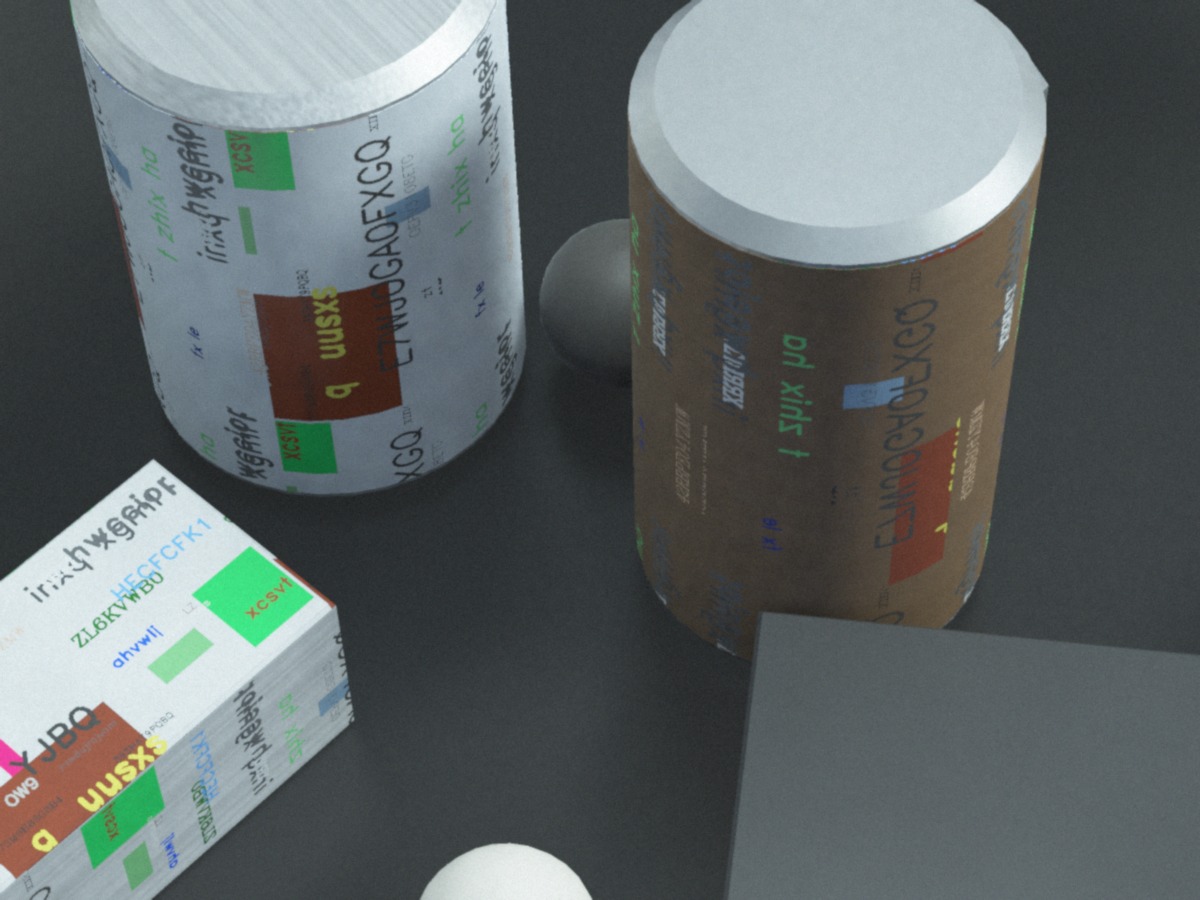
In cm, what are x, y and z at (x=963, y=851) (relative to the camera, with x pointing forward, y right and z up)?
(49.8, 6.0, -6.7)

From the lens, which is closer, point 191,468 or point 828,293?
point 828,293

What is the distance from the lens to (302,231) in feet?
1.678

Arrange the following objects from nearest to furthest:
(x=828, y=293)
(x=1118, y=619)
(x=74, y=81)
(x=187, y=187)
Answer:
(x=828, y=293)
(x=187, y=187)
(x=1118, y=619)
(x=74, y=81)

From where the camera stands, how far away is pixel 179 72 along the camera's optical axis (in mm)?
493

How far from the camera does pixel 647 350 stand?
19.82 inches

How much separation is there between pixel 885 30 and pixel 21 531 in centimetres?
20.0

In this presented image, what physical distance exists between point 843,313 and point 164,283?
13.7 centimetres

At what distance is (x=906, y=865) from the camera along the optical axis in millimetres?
497

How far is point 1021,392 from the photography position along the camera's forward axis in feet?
1.934

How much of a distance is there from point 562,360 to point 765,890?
130 millimetres

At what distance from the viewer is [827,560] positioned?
1.697 feet

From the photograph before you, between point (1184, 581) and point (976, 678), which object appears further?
point (1184, 581)

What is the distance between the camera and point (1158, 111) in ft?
2.080

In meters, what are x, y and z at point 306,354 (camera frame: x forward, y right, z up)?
(0.538, -0.053, 0.017)

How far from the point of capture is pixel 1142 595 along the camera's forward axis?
56.0 cm

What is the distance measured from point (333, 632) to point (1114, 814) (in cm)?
13.7

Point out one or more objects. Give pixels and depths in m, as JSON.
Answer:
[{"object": "can", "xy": [316, 226], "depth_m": 0.511}]
